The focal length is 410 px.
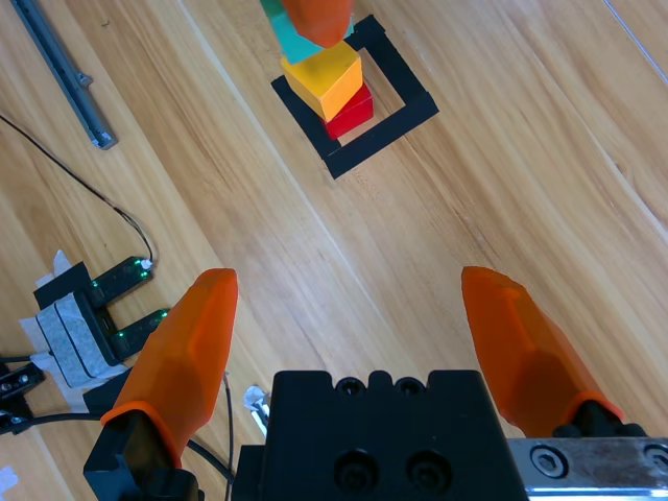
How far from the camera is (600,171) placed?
317 millimetres

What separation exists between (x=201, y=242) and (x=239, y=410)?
0.146m

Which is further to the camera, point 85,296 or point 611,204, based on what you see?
point 85,296

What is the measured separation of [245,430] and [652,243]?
0.357 m

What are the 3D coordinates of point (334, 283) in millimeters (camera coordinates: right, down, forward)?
(1, 20, 339)

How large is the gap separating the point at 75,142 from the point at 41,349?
190 mm

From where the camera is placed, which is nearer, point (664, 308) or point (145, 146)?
point (664, 308)

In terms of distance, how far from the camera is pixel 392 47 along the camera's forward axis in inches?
13.37

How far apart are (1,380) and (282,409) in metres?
0.403

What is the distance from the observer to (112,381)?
13.94 inches

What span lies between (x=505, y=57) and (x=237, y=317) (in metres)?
0.307

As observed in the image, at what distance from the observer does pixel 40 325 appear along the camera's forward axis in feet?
1.139

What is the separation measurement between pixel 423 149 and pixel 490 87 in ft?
0.241

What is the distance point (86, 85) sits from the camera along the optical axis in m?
0.366

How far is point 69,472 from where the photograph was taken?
36.0cm

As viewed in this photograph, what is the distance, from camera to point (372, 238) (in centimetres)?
33.6

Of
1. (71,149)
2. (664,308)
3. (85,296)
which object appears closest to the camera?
(664,308)

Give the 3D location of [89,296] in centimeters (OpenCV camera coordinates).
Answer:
(-21.1, 3.2, 34.9)

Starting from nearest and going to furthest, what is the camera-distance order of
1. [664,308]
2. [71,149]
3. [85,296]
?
[664,308] < [85,296] < [71,149]

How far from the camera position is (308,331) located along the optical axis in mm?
340

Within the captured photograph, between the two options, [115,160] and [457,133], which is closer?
[457,133]

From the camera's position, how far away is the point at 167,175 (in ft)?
1.176

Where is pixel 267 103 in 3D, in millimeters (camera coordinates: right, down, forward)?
(-57, -133, 350)
